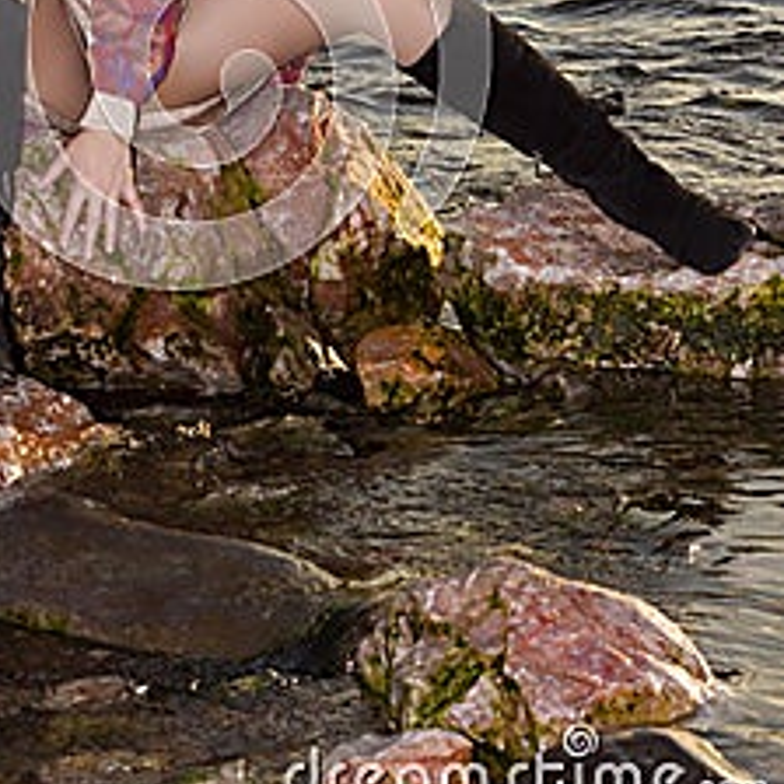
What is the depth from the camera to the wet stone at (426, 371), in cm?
636.3
